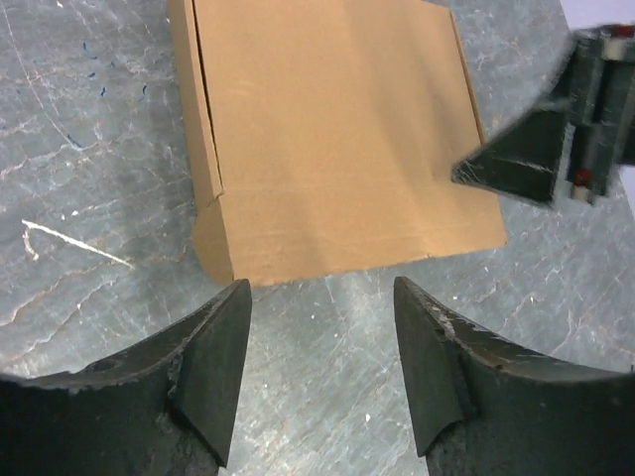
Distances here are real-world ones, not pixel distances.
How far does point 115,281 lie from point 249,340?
0.101 meters

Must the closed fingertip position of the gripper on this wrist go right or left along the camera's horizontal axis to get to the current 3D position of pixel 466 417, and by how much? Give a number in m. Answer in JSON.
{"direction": "right", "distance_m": 0.029}

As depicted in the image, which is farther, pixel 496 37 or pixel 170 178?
pixel 496 37

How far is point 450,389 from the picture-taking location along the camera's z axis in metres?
0.081

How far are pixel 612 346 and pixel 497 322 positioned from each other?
22.3 centimetres

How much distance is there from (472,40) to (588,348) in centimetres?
41.7

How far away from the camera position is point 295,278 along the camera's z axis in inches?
9.43

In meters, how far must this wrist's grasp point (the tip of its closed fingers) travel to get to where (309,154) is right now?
0.139

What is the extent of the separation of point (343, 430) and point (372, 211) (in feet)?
0.577

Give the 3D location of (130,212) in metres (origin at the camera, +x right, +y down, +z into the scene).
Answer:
(-0.133, -0.017, 0.265)

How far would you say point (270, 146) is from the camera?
0.831 ft

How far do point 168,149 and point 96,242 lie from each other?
0.083 m

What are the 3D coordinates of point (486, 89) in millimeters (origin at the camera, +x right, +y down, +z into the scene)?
(205, -186, 484)

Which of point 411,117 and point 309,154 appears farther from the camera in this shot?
point 411,117

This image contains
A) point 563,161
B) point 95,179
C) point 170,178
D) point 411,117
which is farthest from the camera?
point 411,117

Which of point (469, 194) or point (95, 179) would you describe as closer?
point (95, 179)

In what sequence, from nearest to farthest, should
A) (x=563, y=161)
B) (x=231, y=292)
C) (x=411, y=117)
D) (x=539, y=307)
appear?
(x=231, y=292)
(x=563, y=161)
(x=411, y=117)
(x=539, y=307)

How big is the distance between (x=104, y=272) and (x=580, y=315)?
530 millimetres

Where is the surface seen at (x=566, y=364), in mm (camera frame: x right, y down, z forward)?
(44, 23, 70)

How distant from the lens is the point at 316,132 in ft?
0.892

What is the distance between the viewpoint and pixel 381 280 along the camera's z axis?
35.2cm

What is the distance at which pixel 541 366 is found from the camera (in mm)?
68

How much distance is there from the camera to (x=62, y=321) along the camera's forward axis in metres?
0.235

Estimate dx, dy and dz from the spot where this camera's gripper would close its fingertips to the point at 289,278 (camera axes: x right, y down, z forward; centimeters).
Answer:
(-1.9, 0.6, 8.9)

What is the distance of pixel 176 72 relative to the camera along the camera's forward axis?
0.299 metres

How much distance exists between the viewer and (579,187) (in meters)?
0.231

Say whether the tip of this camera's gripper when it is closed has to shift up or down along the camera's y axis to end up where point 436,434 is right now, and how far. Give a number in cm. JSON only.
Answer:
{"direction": "down", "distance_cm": 2.8}
